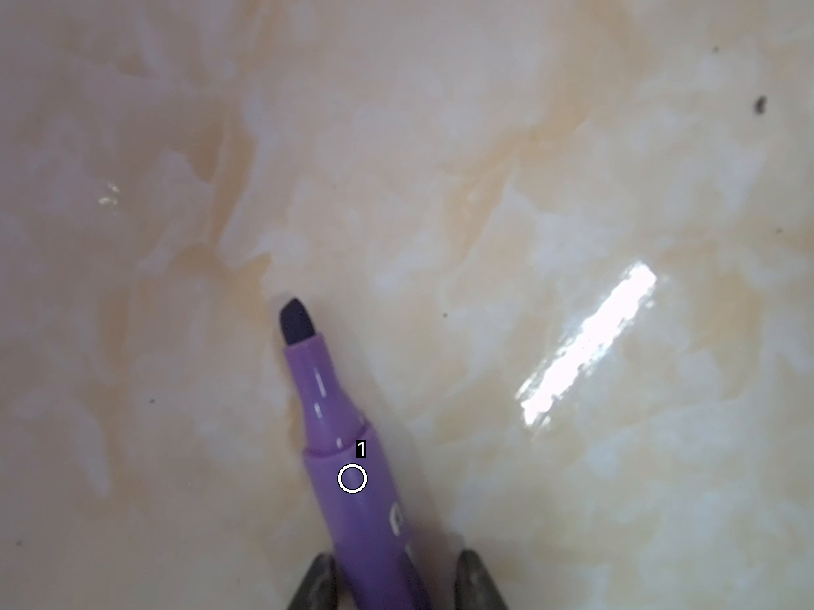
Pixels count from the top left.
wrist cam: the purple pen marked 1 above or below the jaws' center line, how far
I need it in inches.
up 1.0
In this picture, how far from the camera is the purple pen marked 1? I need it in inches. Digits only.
3.3
